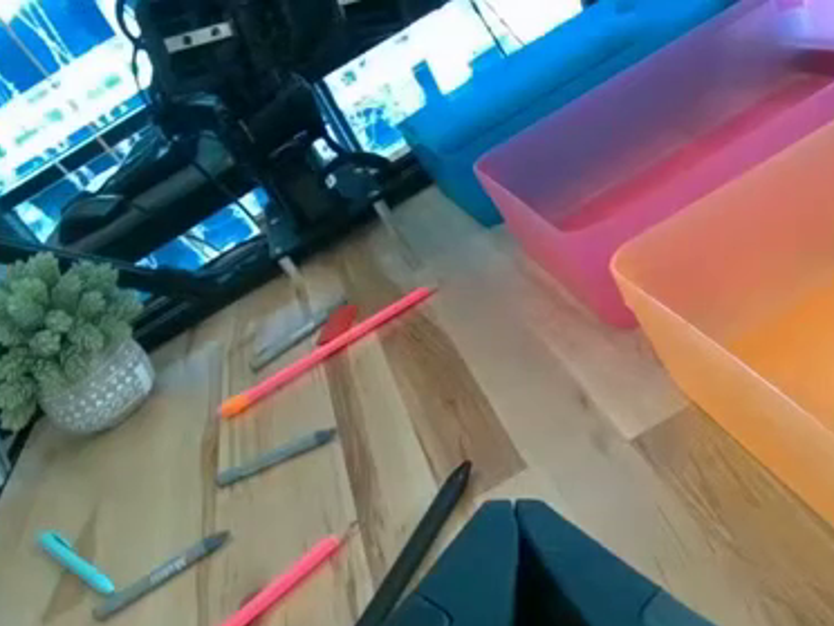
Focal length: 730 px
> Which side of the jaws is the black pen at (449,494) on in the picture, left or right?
Left
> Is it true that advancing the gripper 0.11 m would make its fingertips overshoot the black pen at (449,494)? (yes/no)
No
